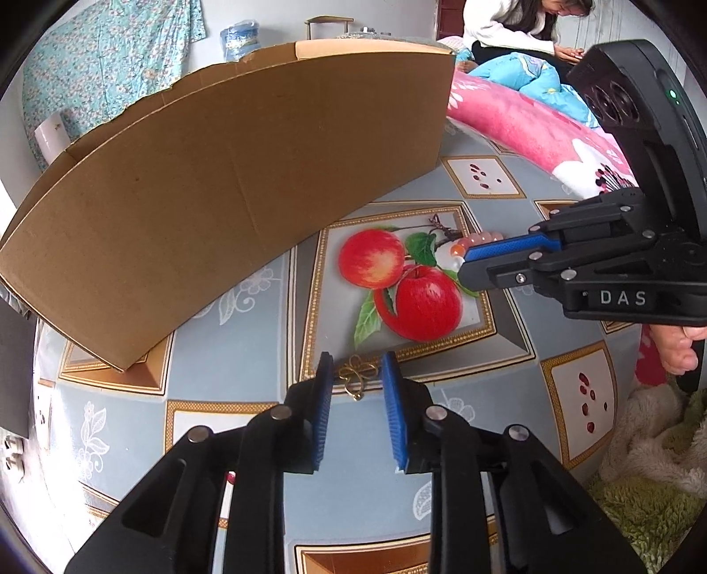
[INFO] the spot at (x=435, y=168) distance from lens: 22.5 cm.
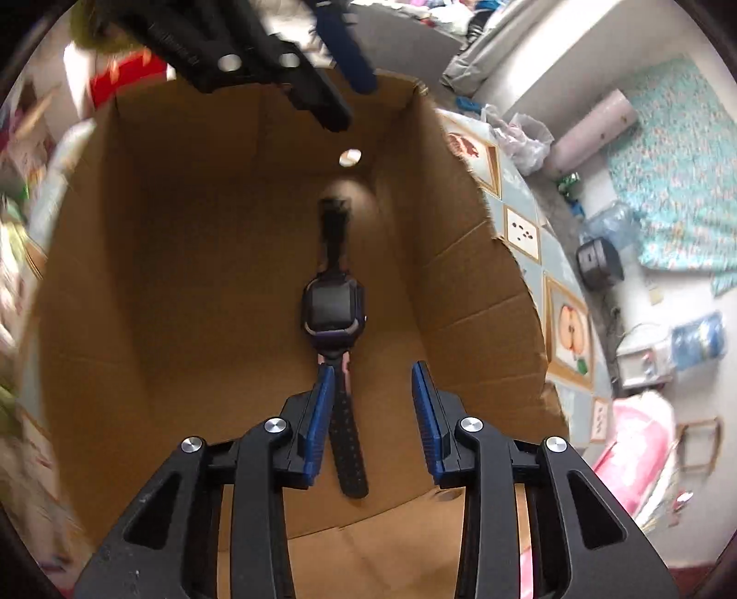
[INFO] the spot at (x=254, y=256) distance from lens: 17.7 cm.
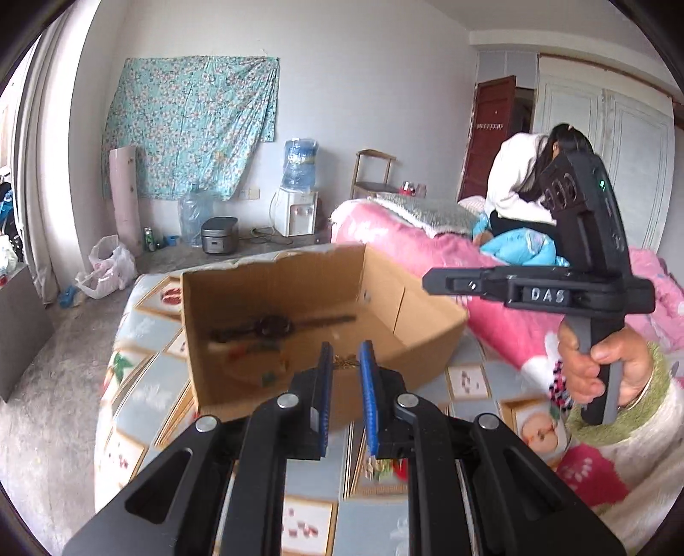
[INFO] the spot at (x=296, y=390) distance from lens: 8.5 cm.
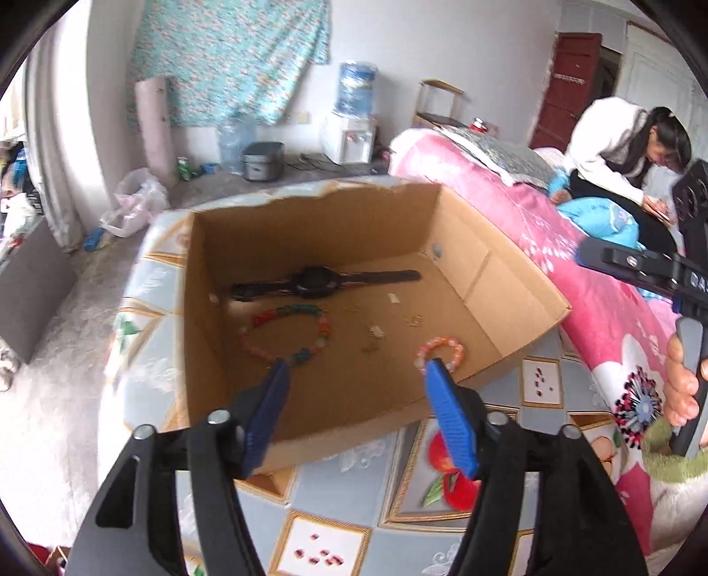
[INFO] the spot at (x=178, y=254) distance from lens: 33.9 cm.
